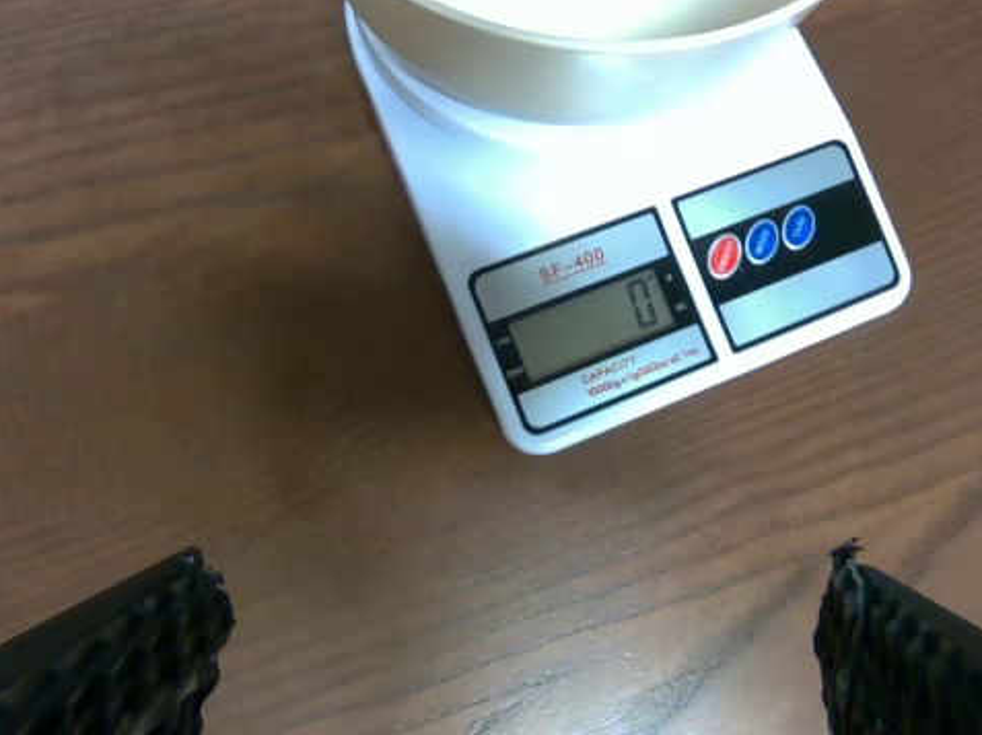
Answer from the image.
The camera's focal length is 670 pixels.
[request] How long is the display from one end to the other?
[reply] 5.1 cm.
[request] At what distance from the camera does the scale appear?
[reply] 22.1 cm.
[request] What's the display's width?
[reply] 2.0 cm.
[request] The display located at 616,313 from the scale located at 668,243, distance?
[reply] 3.0 cm.
